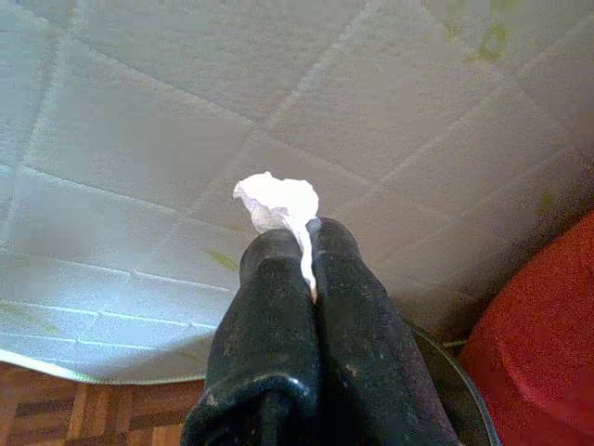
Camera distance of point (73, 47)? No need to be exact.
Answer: I'd say 17 cm.
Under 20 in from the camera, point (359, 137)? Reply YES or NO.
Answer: YES
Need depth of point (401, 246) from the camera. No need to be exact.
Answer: Close to 38 cm.
